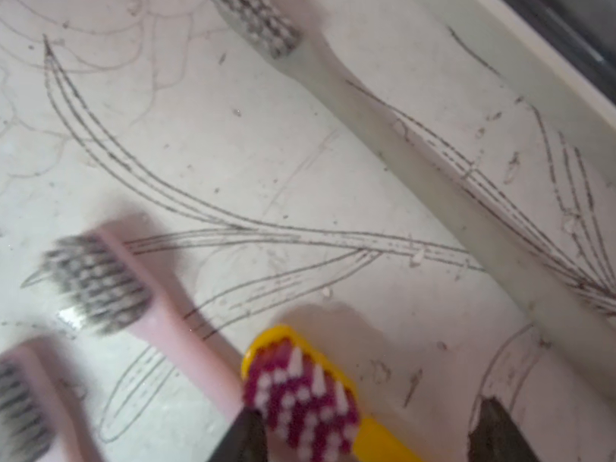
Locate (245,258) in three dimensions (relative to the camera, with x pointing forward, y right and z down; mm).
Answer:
(112, -12, 4)

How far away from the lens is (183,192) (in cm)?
11.3

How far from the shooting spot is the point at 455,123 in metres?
0.11

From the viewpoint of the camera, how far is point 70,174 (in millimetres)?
115

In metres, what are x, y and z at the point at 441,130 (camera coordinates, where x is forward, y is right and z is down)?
(0.106, 0.029, -0.020)

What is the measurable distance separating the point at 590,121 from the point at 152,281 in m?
0.09

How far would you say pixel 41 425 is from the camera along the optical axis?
0.11 metres

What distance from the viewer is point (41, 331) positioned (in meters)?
0.12

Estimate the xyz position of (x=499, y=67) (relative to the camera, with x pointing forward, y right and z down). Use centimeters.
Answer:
(10.1, 4.1, -3.2)

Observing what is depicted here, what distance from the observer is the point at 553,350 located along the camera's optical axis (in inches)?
4.24

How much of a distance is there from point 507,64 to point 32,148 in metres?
0.10

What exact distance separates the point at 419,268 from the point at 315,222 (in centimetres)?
2.4

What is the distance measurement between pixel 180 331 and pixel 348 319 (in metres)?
0.04

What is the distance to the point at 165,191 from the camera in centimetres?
11.3

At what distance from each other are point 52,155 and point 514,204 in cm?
9.9

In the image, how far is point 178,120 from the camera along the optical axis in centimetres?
11.1

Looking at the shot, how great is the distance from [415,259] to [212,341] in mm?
45

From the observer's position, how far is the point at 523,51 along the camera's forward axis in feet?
0.29
